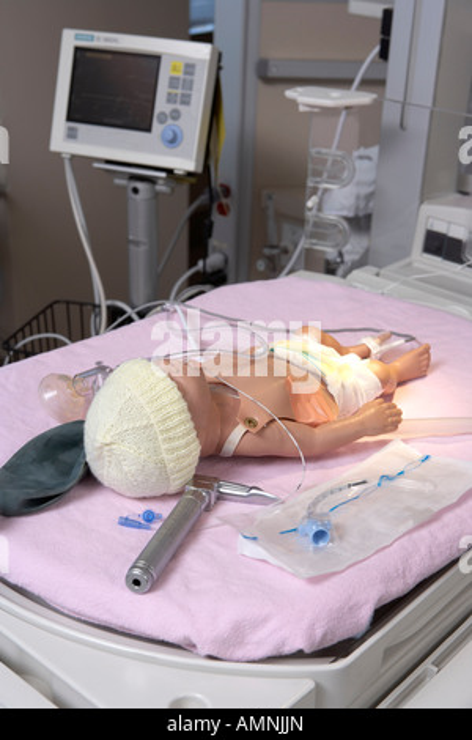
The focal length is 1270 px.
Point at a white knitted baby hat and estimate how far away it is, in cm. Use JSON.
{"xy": [140, 432], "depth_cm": 134.1}
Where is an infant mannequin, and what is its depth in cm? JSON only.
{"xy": [239, 411], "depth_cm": 145.9}
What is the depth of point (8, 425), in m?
1.499
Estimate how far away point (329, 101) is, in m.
1.938
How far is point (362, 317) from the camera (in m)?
1.856
